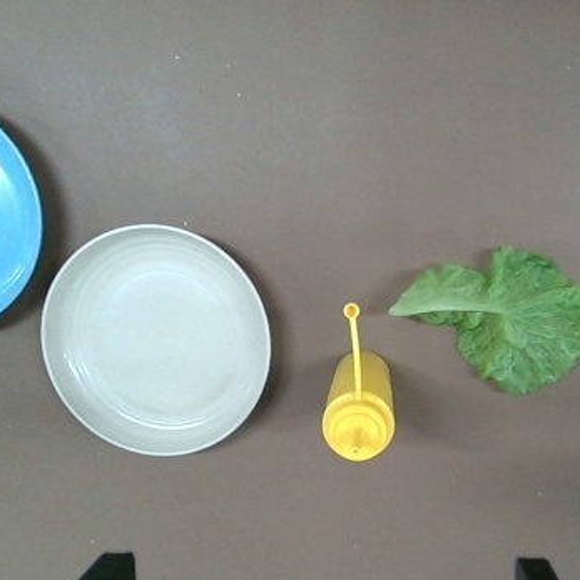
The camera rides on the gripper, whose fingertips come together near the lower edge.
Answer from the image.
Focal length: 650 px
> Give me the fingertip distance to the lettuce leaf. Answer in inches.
about 15.6 in
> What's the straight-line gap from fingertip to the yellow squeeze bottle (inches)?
about 10.0 in
